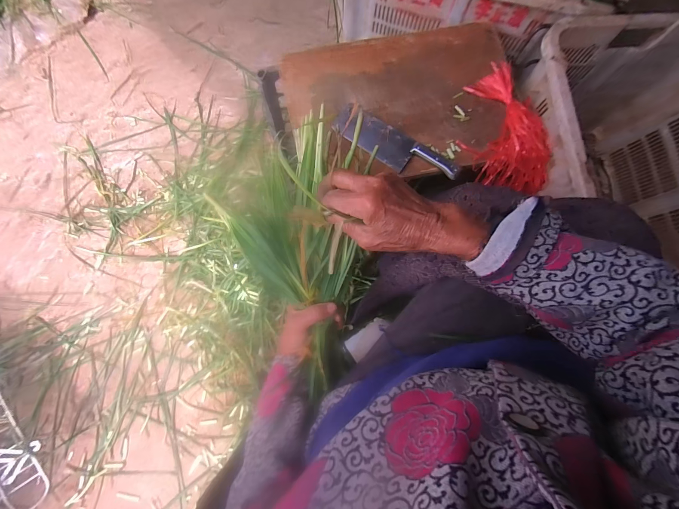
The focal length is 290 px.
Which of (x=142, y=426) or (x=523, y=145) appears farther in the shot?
(x=142, y=426)

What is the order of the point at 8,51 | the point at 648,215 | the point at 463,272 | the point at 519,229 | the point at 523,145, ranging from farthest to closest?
the point at 8,51 > the point at 648,215 > the point at 523,145 > the point at 463,272 > the point at 519,229

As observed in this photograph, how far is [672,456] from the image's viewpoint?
171 mm

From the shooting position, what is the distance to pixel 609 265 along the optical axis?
0.262 metres

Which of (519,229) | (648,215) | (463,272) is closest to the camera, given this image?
(519,229)

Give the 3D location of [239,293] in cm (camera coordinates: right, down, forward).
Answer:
(-26.4, 10.2, 77.7)

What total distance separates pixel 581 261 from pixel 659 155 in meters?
0.959

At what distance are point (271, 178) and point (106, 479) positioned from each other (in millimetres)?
898

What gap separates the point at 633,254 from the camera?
26.6 cm

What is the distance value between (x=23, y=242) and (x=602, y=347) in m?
1.316

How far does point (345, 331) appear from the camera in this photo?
29.08 inches

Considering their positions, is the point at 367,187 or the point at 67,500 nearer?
the point at 367,187

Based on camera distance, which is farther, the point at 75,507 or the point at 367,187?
the point at 75,507

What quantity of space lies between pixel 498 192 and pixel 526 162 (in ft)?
1.038

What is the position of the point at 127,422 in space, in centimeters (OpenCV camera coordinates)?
(-55.9, 44.3, 77.9)

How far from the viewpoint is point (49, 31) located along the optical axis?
1022 millimetres

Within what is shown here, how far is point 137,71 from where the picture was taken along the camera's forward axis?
3.313 feet

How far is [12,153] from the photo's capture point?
0.919 metres

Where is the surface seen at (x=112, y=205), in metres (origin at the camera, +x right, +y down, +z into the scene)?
(-0.687, -0.148, 0.893)

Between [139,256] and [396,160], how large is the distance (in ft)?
2.522

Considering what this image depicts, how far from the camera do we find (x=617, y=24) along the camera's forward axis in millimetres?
629

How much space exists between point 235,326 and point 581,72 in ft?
3.561

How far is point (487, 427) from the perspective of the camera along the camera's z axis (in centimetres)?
22.0
